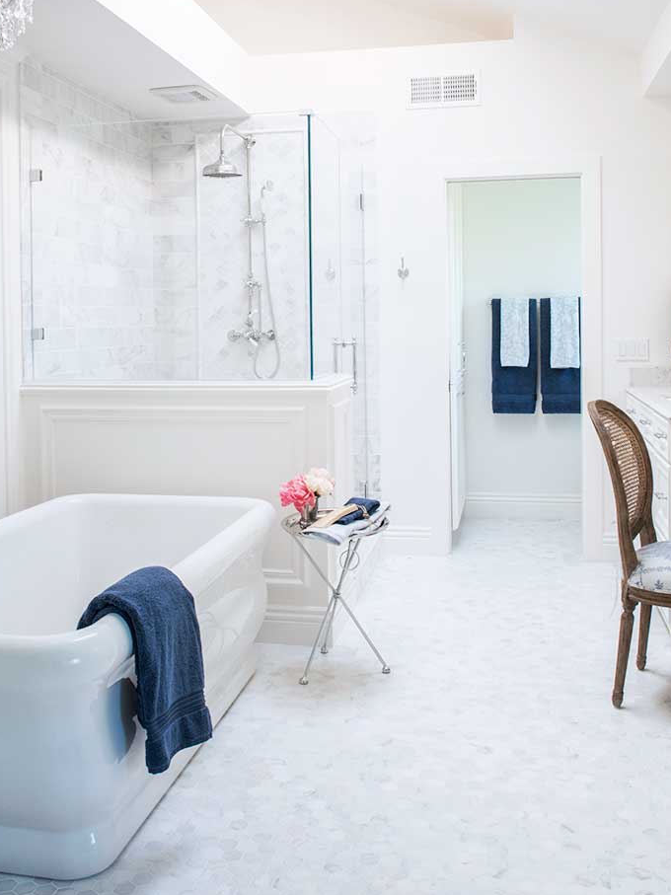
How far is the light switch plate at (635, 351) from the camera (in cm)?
459.8
